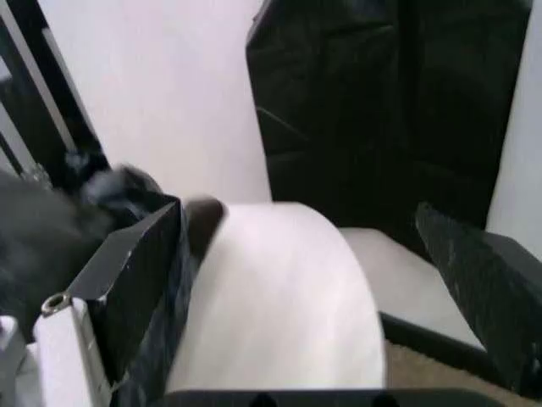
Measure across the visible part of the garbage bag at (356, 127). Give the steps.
Actual size: about 29.3 cm
Endpoints: (260, 127), (506, 127)
Size in the image = 506 - 260 = 246 px
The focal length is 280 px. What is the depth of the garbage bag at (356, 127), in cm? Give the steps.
Distance = focal length * actual size / size in the image = 280 * 29.3 / 246 = 33.3 cm
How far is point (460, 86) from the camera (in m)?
0.278
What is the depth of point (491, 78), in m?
0.261
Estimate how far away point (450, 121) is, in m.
0.297
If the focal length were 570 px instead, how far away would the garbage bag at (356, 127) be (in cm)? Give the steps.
Distance = focal length * actual size / size in the image = 570 * 29.3 / 246 = 67.9 cm
